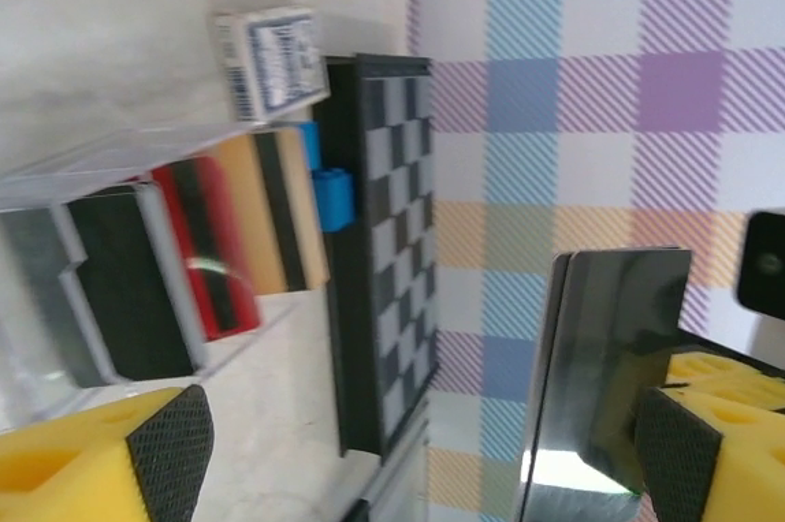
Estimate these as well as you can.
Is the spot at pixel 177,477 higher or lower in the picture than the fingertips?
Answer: lower
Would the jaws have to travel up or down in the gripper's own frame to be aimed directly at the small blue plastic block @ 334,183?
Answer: down
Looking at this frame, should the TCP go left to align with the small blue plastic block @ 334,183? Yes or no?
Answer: yes
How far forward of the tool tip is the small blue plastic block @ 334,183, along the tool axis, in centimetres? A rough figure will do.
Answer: 30
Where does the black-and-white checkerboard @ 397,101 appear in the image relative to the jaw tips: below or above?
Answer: above
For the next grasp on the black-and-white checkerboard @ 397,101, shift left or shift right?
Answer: left
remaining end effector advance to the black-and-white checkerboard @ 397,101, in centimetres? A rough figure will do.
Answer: 40
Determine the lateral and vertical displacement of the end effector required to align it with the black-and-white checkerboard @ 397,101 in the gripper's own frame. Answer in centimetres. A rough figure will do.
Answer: left: 2 / down: 5
